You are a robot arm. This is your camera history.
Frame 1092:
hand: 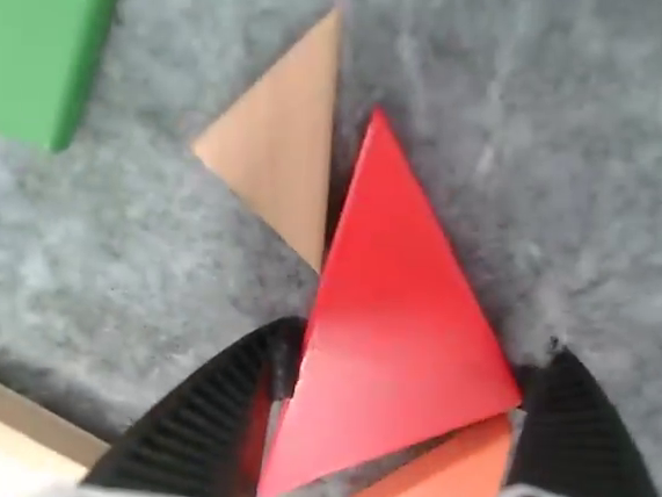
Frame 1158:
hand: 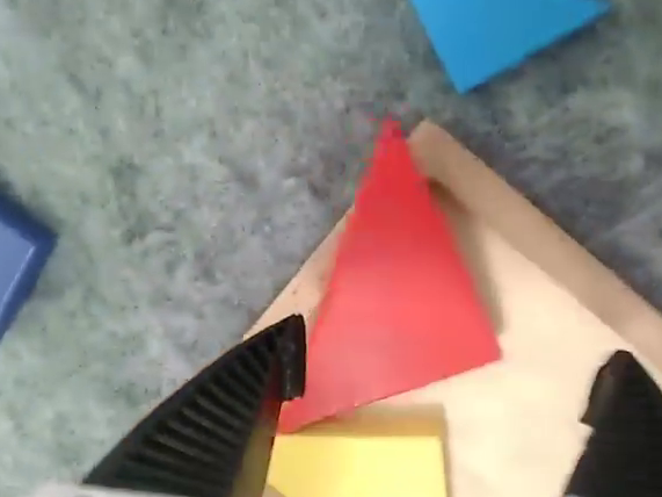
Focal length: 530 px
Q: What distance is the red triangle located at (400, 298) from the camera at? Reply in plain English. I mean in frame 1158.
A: It's roughly 14.7 centimeters from the lens.
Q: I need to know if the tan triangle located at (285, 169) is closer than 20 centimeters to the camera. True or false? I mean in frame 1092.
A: true
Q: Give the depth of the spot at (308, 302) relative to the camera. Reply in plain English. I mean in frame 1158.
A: Depth: 15.7 centimeters.
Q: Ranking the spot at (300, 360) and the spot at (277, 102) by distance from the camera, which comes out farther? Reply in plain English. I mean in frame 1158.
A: Farther: the spot at (277, 102)
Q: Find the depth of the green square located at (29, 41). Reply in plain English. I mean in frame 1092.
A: It's about 9.1 centimeters away.
